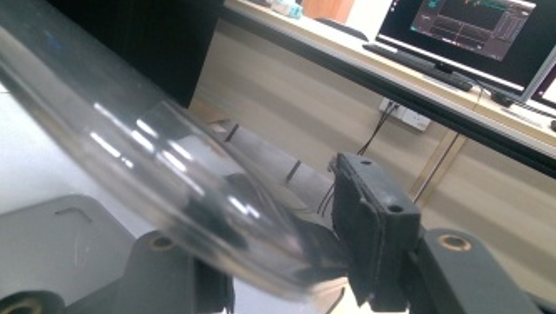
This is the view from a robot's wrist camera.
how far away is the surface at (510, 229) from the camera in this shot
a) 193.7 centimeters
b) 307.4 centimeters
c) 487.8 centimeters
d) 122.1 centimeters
d
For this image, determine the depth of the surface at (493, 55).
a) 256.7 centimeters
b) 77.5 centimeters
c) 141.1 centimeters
c
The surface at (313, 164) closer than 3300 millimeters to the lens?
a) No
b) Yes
b
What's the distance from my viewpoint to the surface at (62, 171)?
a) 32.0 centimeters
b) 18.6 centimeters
a
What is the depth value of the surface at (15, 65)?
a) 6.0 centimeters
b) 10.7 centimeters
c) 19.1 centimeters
a
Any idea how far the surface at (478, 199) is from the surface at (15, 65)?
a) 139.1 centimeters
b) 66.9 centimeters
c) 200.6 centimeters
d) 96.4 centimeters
a
